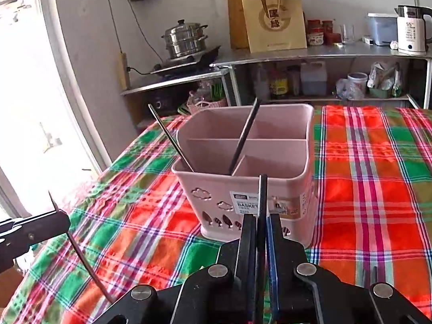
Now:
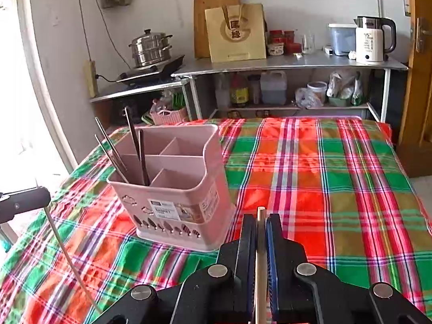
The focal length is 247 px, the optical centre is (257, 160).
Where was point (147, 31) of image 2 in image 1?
[181, 21]
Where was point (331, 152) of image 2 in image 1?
[402, 140]
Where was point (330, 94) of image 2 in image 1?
[371, 85]
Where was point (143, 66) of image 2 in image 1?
[178, 57]
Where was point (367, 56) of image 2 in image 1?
[409, 46]
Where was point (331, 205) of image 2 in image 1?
[416, 195]
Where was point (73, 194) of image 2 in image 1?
[115, 189]
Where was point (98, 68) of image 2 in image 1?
[130, 60]
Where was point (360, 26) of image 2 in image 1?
[401, 15]
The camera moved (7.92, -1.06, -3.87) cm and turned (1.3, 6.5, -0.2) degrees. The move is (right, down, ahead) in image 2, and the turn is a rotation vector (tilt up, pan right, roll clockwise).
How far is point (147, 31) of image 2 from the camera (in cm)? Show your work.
Match in image 1: (181, 21)
Lens distortion: too large to triangulate
Depth by eye ≈ 122.1 cm
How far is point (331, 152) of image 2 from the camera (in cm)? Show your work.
Match in image 1: (402, 140)
Lens distortion: too large to triangulate
Depth by eye ≈ 47.5 cm
